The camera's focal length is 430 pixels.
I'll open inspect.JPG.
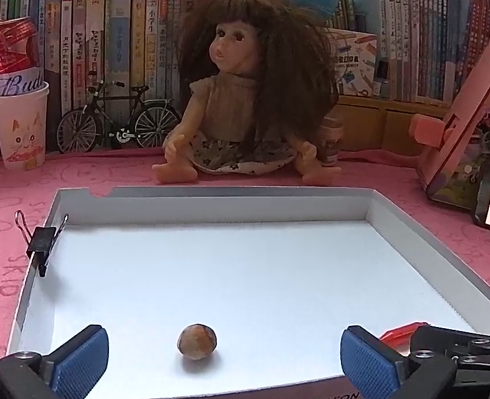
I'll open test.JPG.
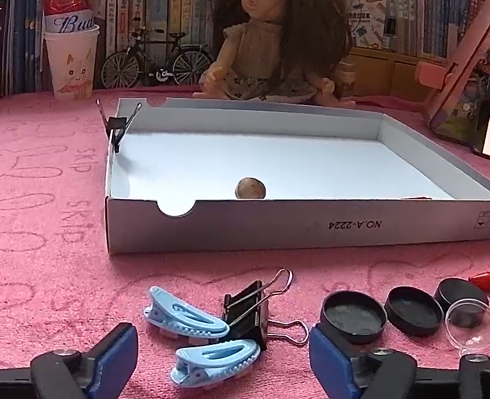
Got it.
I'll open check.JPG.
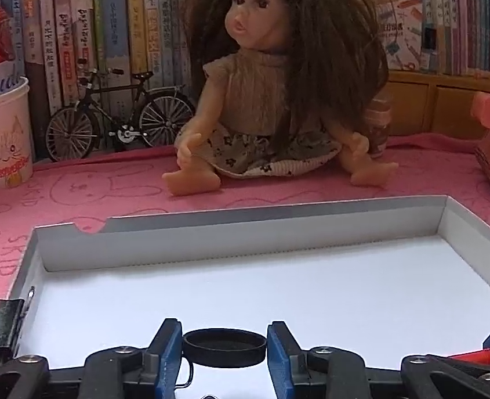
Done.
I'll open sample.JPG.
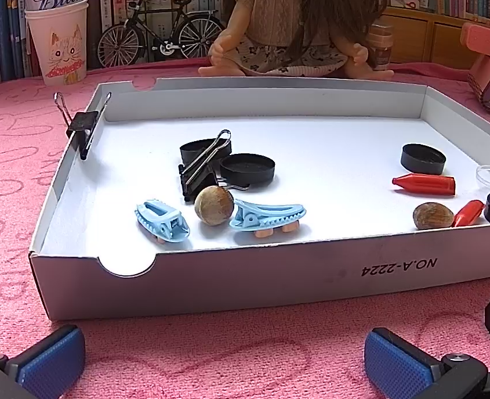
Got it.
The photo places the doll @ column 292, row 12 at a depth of 460 mm.
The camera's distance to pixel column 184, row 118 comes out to 350 mm.
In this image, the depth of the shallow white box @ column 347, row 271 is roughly 167 mm.
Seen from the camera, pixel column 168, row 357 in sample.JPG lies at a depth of 150 mm.
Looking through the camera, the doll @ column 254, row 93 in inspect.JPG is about 491 mm away.
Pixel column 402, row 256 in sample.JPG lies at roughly 169 mm from the camera.
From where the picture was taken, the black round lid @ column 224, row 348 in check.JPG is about 159 mm away.
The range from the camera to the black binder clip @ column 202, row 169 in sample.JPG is 243 mm.
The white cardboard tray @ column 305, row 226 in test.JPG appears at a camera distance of 252 mm.
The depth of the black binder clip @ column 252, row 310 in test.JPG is 186 mm.
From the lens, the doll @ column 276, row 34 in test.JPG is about 554 mm away.
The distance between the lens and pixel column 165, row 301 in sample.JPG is 160 mm.
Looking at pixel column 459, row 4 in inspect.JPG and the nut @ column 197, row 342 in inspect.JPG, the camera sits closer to the nut @ column 197, row 342 in inspect.JPG.
